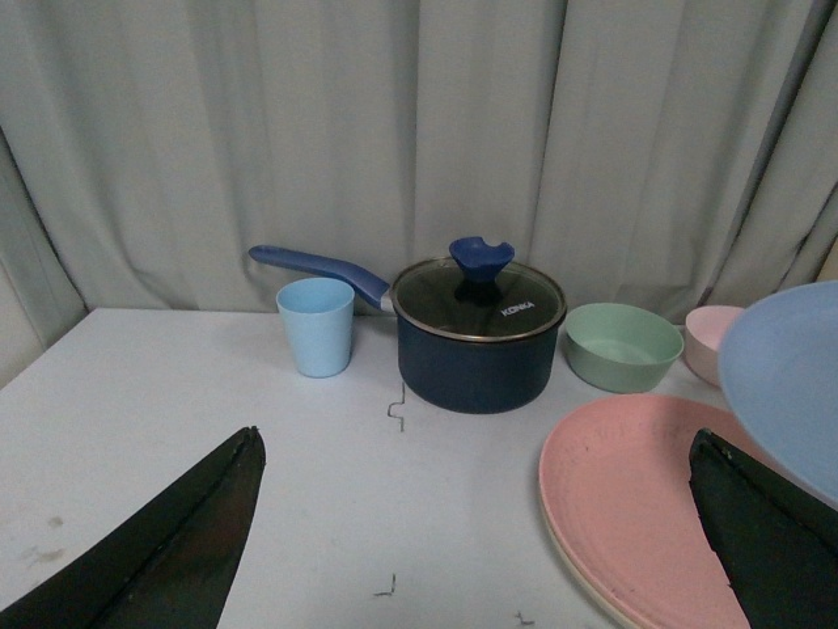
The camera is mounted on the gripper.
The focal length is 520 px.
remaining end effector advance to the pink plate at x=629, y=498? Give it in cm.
20.3

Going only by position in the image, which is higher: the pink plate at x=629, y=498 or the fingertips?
The fingertips

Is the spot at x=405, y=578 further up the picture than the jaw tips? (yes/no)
No

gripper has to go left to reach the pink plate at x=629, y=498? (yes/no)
No

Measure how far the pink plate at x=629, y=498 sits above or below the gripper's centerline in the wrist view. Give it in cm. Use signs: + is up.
-25.0

